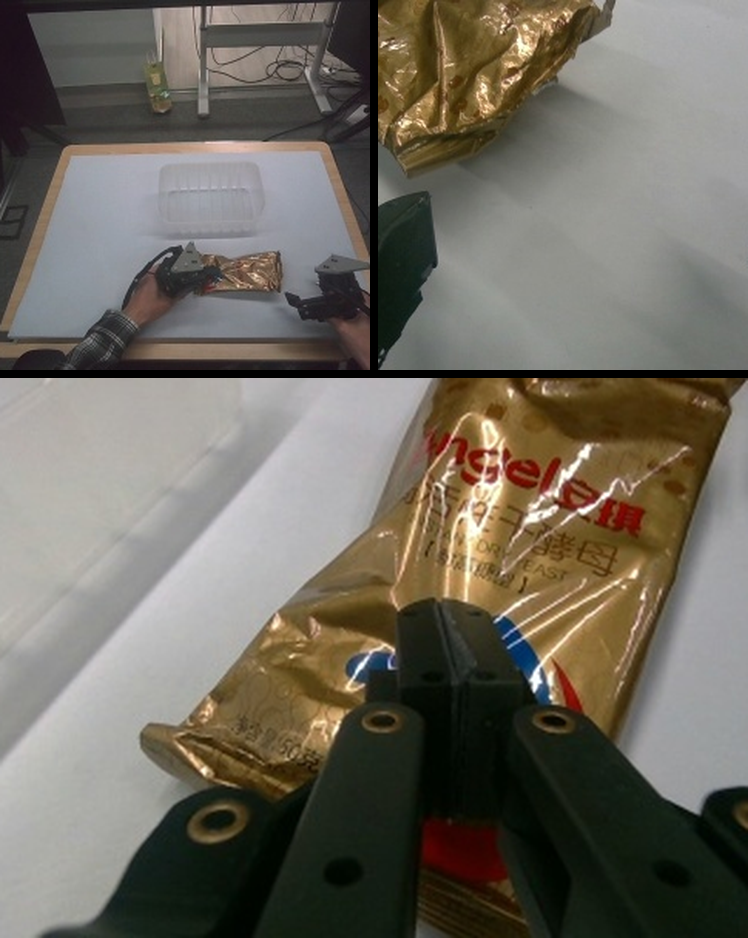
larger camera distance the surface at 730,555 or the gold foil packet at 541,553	the surface at 730,555
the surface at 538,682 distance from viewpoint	4.1 in
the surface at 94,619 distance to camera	6.1 in
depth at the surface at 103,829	4.7 in
